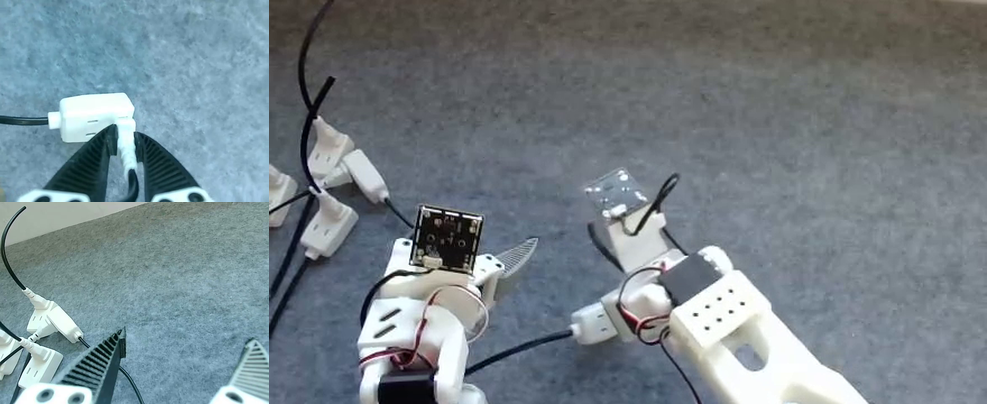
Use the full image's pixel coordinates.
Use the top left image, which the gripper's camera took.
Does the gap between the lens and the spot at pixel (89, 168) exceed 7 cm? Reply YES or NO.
YES
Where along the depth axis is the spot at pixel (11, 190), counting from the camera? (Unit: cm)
Around 18.0 cm
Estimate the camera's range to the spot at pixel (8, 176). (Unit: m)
Around 0.175 m
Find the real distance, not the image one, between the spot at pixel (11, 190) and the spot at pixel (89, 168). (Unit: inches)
Around 5.6 in
